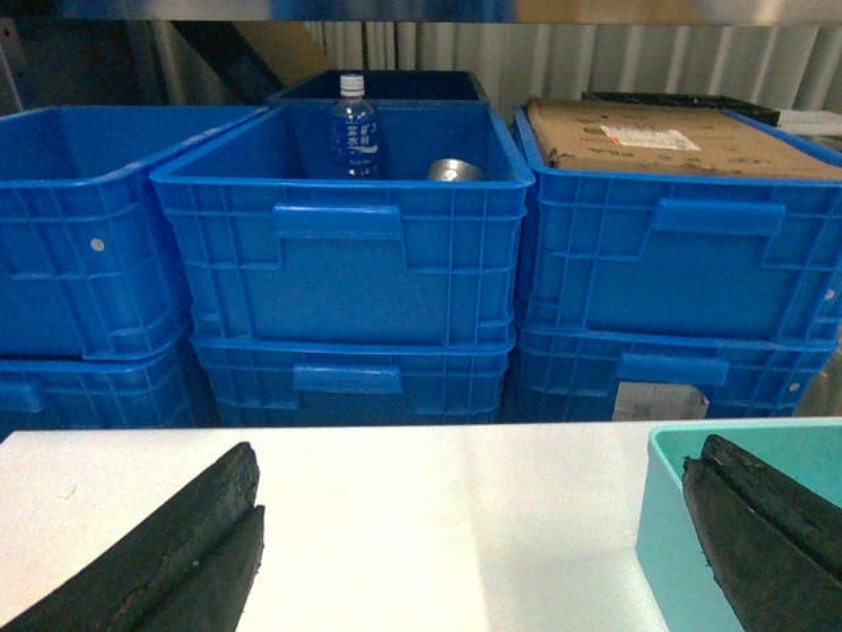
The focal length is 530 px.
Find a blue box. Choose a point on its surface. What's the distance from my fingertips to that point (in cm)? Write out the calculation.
Where the fingertips would meet: pixel (479, 449), depth ≈ 10.0 cm
Blue box: pixel (299, 253), depth ≈ 45.6 cm
Forward = object depth − fingertip depth = 45.6 − 10.0 = 35.6 cm
Right of the fingertips ≈ -12.3 cm
Down from the fingertips ≈ -8.8 cm
Straight-line distance = √(forward² + right² + down²) = √(35.6² + (-12.3)² + (-8.8)²) = 38.7 cm
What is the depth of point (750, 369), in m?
0.534
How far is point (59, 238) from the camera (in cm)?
42.1
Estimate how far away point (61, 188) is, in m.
0.398
